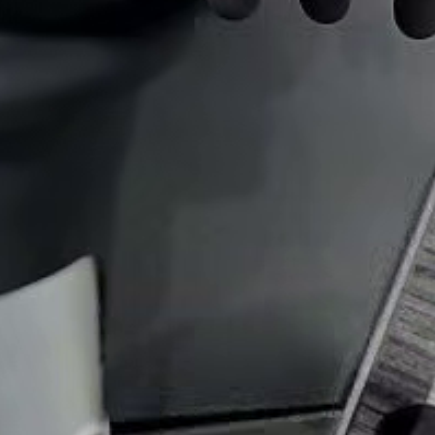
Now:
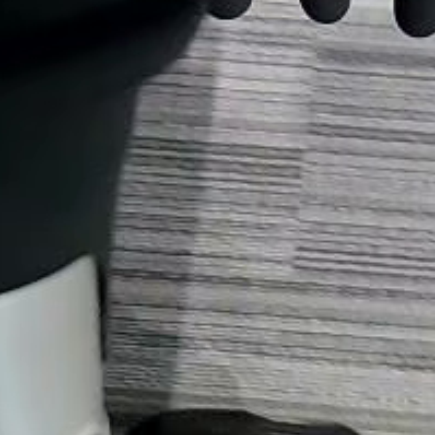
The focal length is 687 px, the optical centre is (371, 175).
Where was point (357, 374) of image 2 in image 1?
out of view
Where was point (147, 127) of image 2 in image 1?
out of view
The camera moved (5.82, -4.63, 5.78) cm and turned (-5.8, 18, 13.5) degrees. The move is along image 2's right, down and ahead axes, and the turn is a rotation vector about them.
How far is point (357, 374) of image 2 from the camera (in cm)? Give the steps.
In image 1: out of view, so can't triangulate
Estimated depth ~ 55.7 cm
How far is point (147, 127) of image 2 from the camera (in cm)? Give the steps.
In image 1: out of view, so can't triangulate
Estimated depth ~ 59.1 cm
